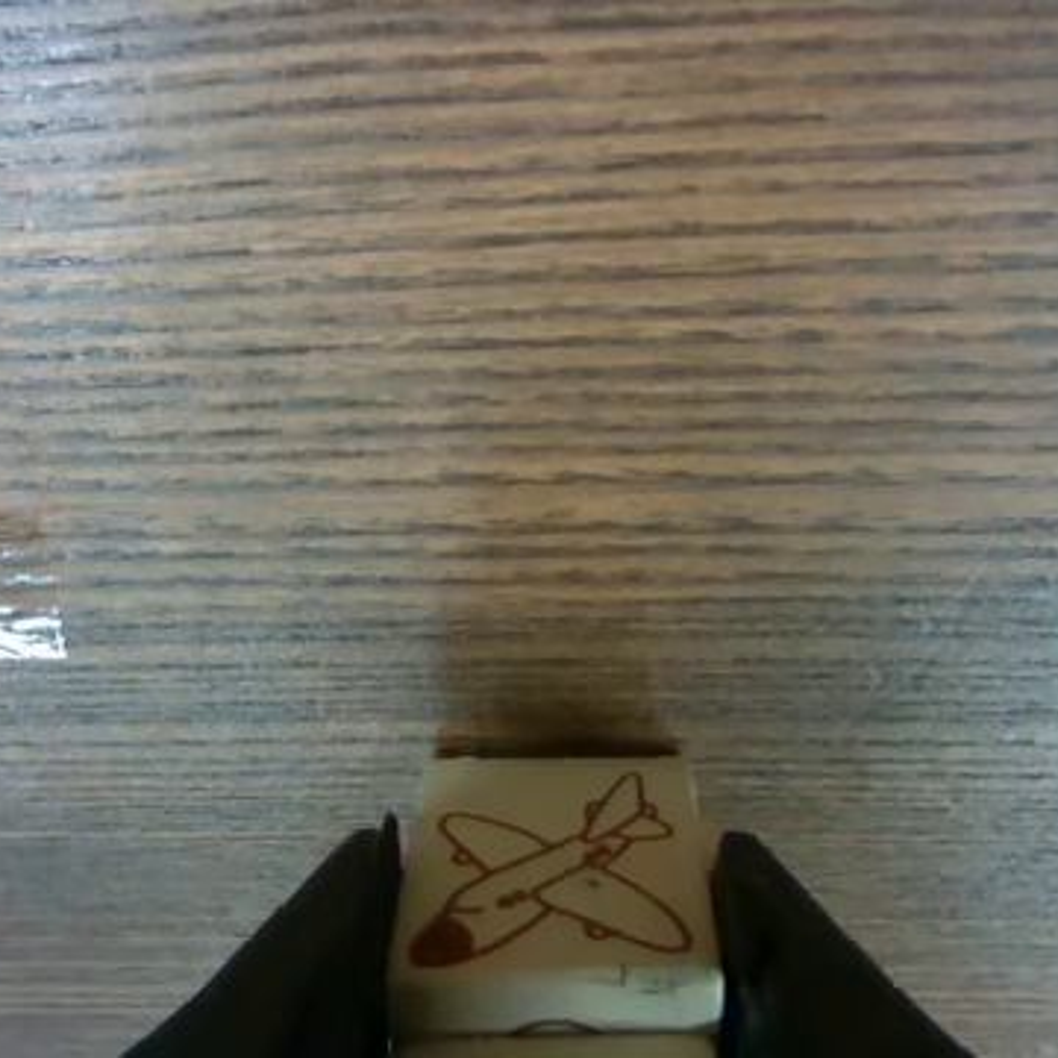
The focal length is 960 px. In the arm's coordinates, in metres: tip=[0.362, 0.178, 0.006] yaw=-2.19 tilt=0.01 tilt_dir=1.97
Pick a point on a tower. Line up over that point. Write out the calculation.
Tower: at (562, 900)
Going straight down, the gripper lands at: (553, 876)
Offset right in the image ≈ 0.002 m
Offset up in the image ≈ 0.005 m (measured parallel to the ground, though from here the point appears below the landing spot)
Image right, in the arm's axes = (cos(yaw), sin(yaw)) = (cos(-2.19), sin(-2.19)) = (-0.580, -0.814)
Image up, in the arm's axes = (-sin(yaw), cos(yaw)) = (0.814, -0.580)
Move = offset right * image right + offset up * image up = 0.002 * (-0.580, -0.814) + 0.005 * (0.814, -0.580) = (0.003, -0.005) m
Target = tip + move = (0.362, 0.178) + (0.003, -0.005) = (0.365, 0.173) m
Length of the move = sqrt(0.003^2 + (-0.005)^2) = 0.006 m
Lined up already (within 0.02 m)? 0.006 < 0.02, so yes
